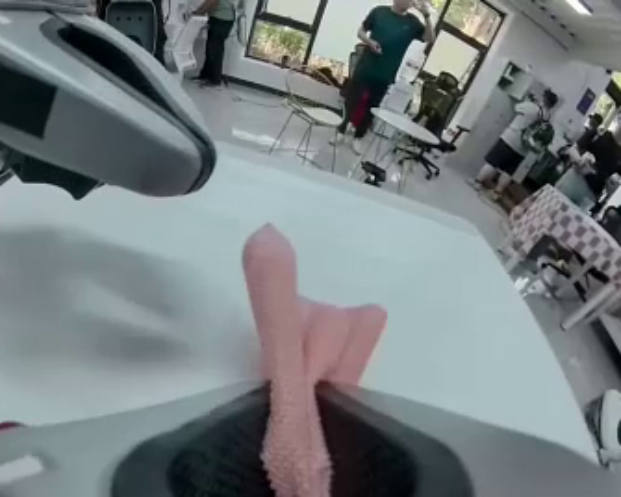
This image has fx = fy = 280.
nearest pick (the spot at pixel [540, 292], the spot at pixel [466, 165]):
the spot at pixel [540, 292]
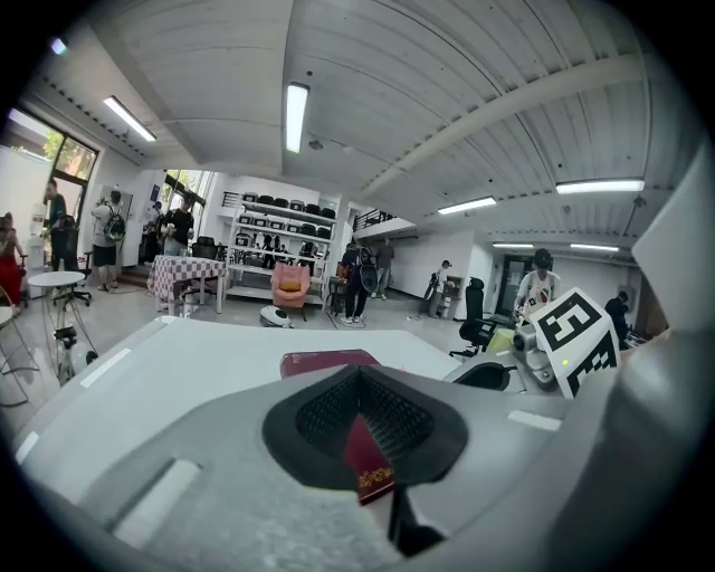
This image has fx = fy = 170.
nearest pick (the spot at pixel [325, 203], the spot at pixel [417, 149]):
the spot at pixel [417, 149]
